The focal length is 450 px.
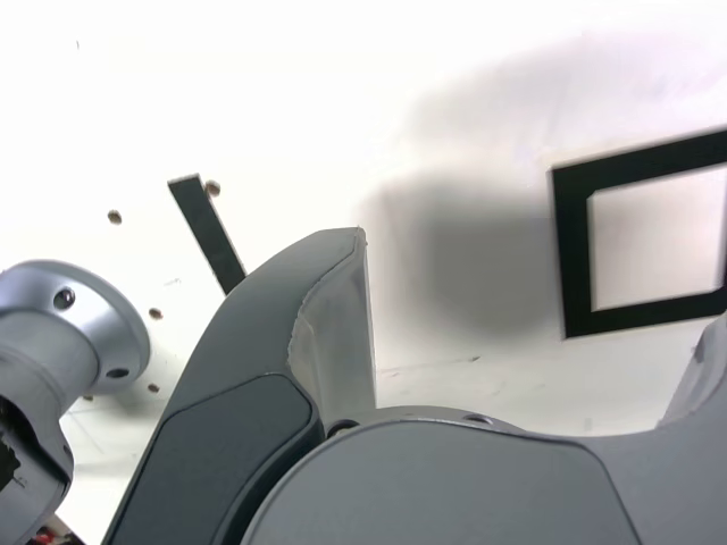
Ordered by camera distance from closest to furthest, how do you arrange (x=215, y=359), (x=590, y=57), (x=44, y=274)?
(x=215, y=359)
(x=590, y=57)
(x=44, y=274)

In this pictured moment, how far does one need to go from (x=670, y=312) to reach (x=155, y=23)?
29.9cm

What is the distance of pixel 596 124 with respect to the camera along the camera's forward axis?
19.8 centimetres

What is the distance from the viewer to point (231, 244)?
0.250 m

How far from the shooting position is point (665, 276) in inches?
9.12

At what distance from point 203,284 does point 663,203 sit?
0.820ft

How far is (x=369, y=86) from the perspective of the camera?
0.200 m

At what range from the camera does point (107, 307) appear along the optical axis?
27.0cm

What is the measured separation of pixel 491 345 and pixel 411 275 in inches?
2.69

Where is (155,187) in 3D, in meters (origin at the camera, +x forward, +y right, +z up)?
(0.238, -0.110, 0.046)

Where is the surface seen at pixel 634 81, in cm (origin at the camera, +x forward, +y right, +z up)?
(18.8, 11.7, 8.2)

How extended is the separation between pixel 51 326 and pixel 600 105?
311 mm

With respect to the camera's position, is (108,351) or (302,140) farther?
(108,351)

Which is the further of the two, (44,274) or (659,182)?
(44,274)

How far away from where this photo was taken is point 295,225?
0.240 meters

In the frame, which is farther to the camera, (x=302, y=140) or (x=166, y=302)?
(x=166, y=302)

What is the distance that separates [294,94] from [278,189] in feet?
0.157

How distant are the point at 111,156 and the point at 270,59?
0.334 ft

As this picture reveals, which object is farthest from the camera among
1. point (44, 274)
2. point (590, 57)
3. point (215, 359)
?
point (44, 274)

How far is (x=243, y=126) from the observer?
216 mm

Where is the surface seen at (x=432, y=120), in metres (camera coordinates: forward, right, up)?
(0.205, 0.033, 0.071)

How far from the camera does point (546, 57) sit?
0.613 ft

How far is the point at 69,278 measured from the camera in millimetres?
262
